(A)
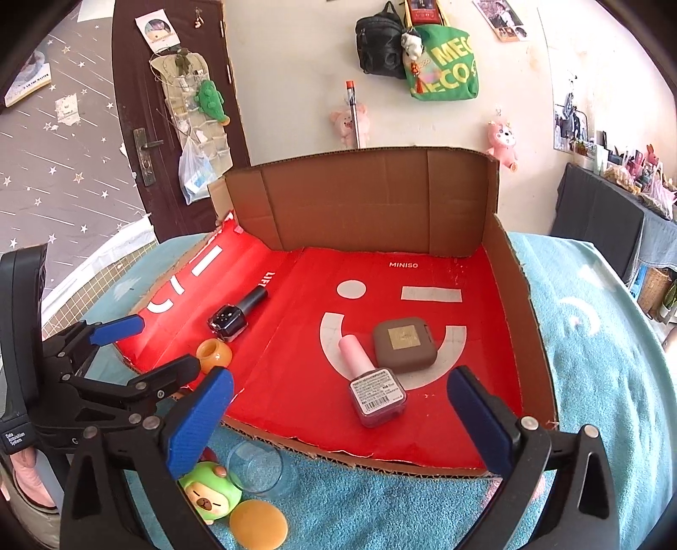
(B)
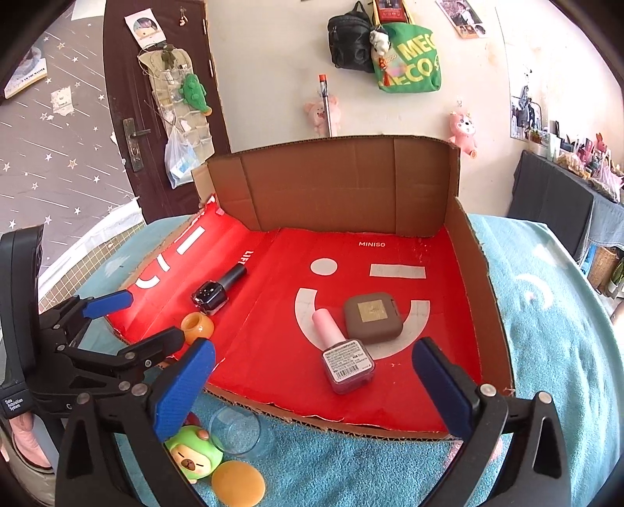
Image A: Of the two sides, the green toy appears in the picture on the left.
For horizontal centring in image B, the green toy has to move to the right.
